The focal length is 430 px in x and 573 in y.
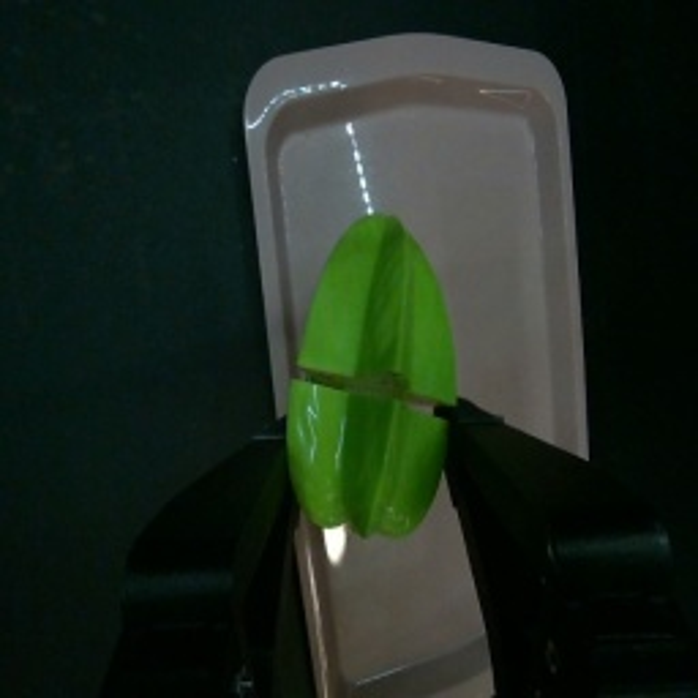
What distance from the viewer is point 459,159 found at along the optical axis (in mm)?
185

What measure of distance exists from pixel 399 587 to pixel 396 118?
0.15m

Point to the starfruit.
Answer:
(374, 410)

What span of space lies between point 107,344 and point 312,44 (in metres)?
0.11

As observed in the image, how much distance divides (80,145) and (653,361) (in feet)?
0.90

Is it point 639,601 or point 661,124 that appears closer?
point 639,601

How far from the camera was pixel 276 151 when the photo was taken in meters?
0.16

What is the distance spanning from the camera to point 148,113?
0.491ft

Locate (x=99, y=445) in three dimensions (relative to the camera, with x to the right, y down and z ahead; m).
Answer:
(-0.089, 0.025, 0.151)

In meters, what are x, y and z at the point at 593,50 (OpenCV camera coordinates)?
(0.118, -0.110, 0.205)

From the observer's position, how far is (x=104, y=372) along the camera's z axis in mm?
150

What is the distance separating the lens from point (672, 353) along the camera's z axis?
9.19 inches

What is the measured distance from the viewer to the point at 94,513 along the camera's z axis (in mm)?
151

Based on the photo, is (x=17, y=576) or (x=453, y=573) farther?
(x=453, y=573)

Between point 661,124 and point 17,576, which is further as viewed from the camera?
point 661,124

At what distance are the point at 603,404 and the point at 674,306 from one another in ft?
0.20

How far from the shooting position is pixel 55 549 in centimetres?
14.8

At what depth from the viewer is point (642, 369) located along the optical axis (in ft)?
0.74

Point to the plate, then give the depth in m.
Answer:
(413, 164), 0.179 m
